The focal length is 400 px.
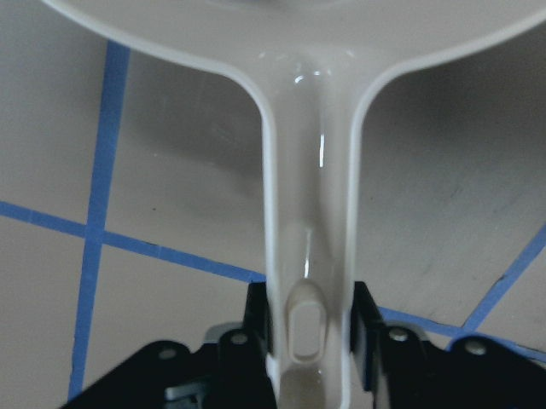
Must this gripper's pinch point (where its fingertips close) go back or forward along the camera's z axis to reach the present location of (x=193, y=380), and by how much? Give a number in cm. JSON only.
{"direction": "back", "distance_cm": 5.9}

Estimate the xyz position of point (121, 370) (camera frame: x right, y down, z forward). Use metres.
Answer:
(-0.038, 0.040, 0.096)

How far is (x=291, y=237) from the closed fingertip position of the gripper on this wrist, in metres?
0.026

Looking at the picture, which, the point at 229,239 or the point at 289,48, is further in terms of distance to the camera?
the point at 229,239

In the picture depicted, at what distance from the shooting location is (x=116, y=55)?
17.6cm

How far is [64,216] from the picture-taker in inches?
8.54

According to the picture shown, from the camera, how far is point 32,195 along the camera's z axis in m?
0.211

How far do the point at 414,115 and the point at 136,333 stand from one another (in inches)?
8.48

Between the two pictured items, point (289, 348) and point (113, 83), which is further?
point (113, 83)

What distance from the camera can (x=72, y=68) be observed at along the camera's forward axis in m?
0.178

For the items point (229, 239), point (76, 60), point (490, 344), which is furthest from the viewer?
point (229, 239)

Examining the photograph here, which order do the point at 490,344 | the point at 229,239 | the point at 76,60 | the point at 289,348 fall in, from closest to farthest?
the point at 490,344, the point at 289,348, the point at 76,60, the point at 229,239

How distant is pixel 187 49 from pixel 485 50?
5.07 inches

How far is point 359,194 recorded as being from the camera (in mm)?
209

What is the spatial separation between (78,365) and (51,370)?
0.021 meters

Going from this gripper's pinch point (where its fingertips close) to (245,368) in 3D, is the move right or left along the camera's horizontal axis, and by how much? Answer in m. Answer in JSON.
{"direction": "left", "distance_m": 0.020}

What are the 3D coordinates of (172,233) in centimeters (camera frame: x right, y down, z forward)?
(-6.0, 1.6, 22.2)

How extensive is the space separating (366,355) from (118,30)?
0.517 feet

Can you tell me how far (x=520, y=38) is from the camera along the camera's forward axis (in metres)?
0.170

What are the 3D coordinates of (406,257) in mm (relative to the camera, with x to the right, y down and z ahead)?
(73, 31, 229)

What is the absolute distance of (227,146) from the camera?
7.73 inches

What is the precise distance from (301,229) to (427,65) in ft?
0.281

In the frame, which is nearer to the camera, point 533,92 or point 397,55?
point 397,55

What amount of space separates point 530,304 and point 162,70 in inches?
9.87

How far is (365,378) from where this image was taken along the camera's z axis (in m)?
0.130

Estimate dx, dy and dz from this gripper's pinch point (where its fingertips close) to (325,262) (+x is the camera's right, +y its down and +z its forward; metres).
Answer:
(0.007, -0.015, 0.003)

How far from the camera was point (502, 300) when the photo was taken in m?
0.245
